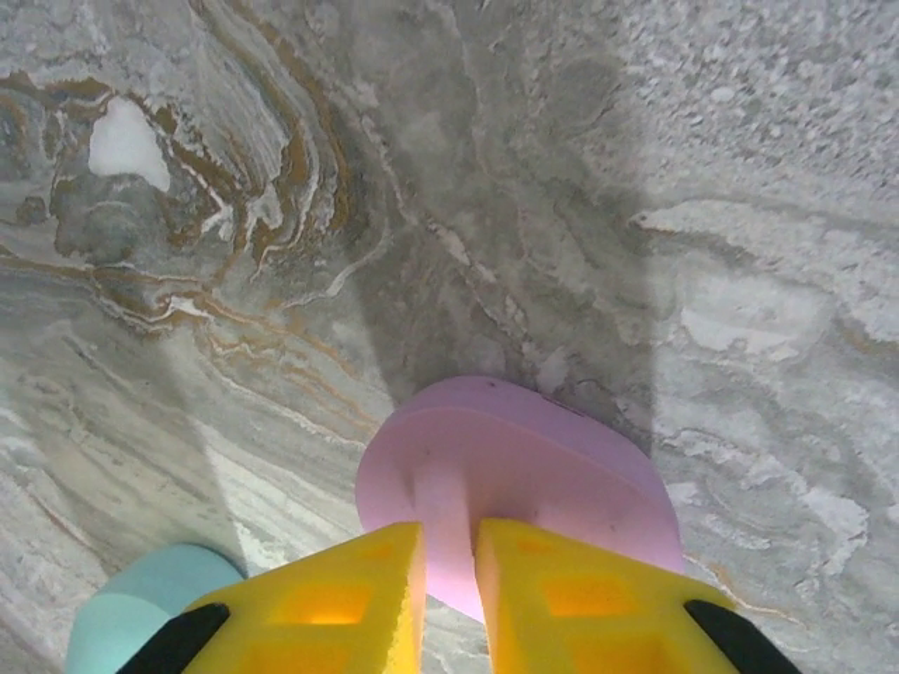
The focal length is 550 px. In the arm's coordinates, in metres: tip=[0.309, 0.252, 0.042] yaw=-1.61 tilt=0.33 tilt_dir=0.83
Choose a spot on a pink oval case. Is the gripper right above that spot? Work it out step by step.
Pink oval case: at (534, 450)
Spot straight below the gripper: (460, 538)
Gap right in the picture ~ 0.012 m
Gap up in the picture ~ 0.017 m
Picture right, in the arm's axes = (cos(yaw), sin(yaw)) = (cos(-1.61), sin(-1.61)) = (-0.039, -0.999)
Picture up, in the arm's axes = (-sin(yaw), cos(yaw)) = (0.999, -0.039)
Move = gap right * picture right + gap up * picture up = 0.012 * (-0.039, -0.999) + 0.017 * (0.999, -0.039) = (0.017, -0.013) m
Goal = tip + move = (0.309, 0.252) + (0.017, -0.013) = (0.326, 0.239) m
Distance to move = sqrt(0.017**2 + (-0.013)**2) = 0.021 m
Lined up (within 0.02 m)? 0.021 >= 0.02, so no
